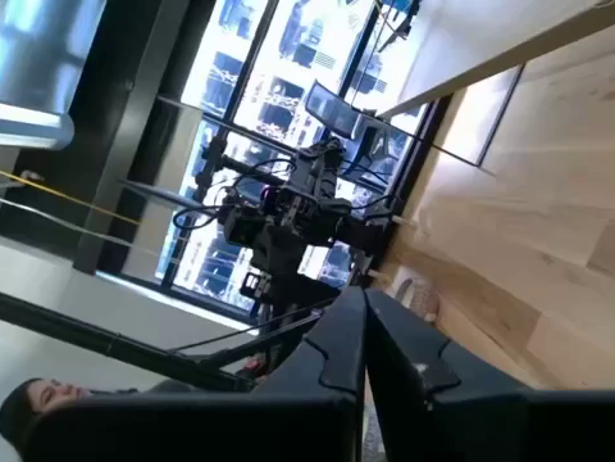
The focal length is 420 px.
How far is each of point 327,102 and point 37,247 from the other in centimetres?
298.1

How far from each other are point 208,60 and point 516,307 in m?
4.02

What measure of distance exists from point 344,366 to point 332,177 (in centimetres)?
90.1

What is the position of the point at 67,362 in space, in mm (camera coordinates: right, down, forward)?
(-2045, 1121, 3630)

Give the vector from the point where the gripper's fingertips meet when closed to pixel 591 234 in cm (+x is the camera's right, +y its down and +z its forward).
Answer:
(19.2, -1.7, 18.4)

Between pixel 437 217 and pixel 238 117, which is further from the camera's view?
pixel 238 117

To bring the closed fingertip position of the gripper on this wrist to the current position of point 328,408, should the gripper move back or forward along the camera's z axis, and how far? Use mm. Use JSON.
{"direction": "back", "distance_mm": 74}

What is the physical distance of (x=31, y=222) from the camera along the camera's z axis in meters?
3.93

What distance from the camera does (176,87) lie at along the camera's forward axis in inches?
153.50

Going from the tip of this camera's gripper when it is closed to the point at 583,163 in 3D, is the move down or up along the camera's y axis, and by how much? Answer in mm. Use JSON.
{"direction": "up", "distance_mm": 75}

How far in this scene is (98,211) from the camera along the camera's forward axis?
3.93 metres

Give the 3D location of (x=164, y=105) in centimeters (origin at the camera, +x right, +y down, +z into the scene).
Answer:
(-130.9, -115.0, 389.5)

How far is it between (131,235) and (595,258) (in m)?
4.14

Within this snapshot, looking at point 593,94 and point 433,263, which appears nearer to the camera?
point 593,94

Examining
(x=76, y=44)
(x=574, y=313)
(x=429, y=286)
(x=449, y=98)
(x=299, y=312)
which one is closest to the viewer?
(x=574, y=313)

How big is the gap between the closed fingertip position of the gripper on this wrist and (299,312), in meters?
1.11

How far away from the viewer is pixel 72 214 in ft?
12.93

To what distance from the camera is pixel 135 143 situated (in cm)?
387.7

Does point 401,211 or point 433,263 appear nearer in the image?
point 433,263

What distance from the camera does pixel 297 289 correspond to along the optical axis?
1.22m

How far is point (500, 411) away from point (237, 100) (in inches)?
162.86

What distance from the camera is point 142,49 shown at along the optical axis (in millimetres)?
3709

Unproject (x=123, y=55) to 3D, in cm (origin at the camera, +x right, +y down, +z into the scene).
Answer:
(-160.5, -153.2, 371.6)

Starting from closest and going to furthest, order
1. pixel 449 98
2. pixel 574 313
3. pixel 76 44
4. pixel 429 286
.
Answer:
pixel 574 313 < pixel 429 286 < pixel 449 98 < pixel 76 44

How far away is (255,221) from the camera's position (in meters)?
0.65

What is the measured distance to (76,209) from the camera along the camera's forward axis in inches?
154.86

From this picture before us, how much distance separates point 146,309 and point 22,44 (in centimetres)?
224.3
